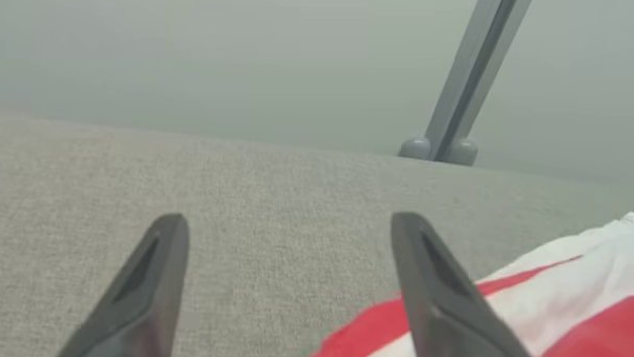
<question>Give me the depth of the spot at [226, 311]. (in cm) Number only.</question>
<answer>20.3</answer>
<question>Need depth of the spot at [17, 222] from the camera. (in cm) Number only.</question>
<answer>22.5</answer>
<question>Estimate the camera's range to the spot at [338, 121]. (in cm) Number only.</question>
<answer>65.9</answer>
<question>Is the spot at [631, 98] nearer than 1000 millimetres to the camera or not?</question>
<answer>yep</answer>
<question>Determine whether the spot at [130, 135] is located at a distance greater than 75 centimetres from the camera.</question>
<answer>nope</answer>
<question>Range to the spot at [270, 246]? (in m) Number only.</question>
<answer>0.244</answer>
